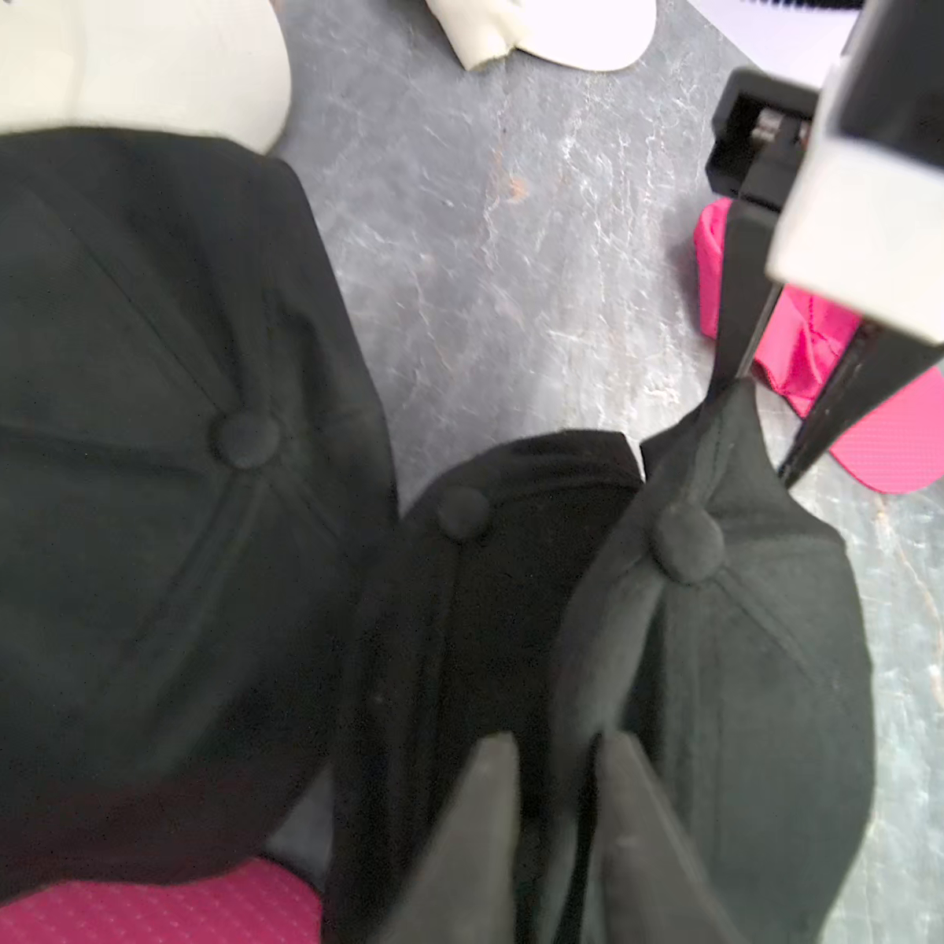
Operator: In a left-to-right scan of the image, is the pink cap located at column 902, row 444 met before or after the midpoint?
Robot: after
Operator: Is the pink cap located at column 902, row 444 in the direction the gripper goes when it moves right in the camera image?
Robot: yes
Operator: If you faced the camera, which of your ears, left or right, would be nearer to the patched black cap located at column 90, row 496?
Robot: right
